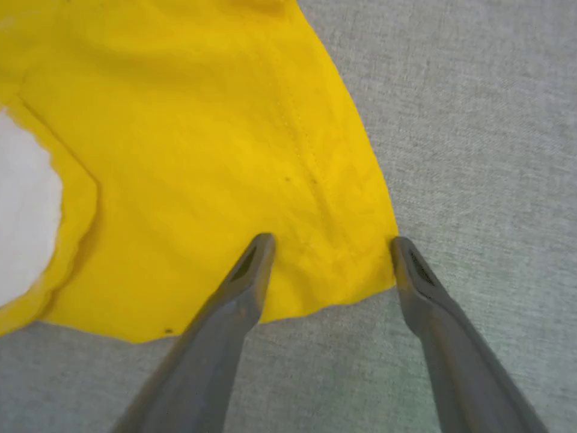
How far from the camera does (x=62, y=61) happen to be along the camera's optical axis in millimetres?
127

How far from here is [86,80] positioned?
0.125 m

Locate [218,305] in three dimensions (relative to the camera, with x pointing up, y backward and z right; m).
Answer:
(-0.022, -0.075, -0.017)

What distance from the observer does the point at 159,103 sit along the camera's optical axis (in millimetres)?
120

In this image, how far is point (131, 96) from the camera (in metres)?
0.122

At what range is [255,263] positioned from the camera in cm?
8.9

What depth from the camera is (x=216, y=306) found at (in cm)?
7.5

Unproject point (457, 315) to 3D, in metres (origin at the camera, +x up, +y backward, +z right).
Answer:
(-0.024, -0.067, 0.041)

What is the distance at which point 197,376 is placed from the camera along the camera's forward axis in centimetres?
6.0

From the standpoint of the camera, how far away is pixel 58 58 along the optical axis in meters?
0.128

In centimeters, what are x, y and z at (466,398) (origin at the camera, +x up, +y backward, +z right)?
(-3.4, -5.1, 3.3)

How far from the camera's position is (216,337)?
2.66 inches
